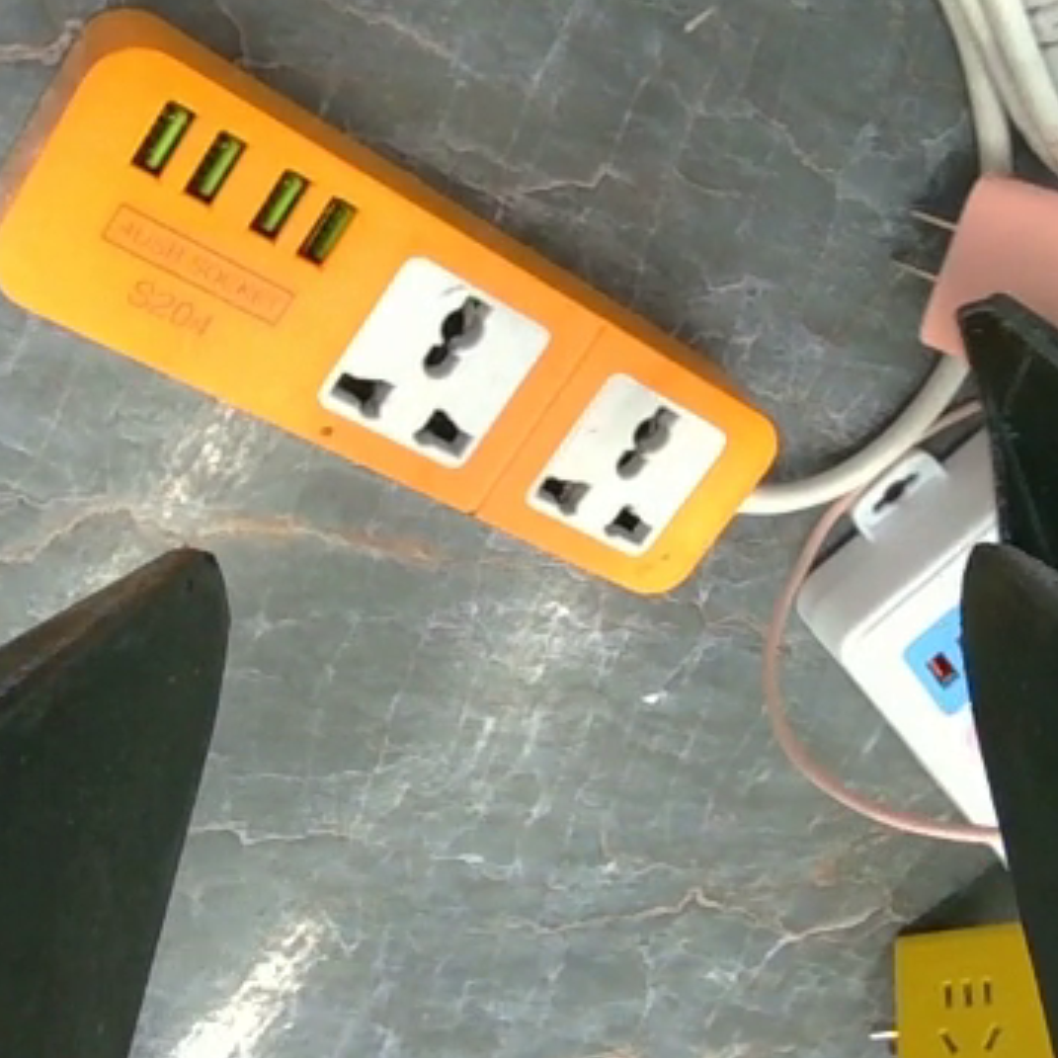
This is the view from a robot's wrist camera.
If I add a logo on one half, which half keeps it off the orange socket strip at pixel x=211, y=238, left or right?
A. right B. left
A

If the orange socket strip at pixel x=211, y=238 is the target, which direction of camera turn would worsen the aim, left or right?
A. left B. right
B

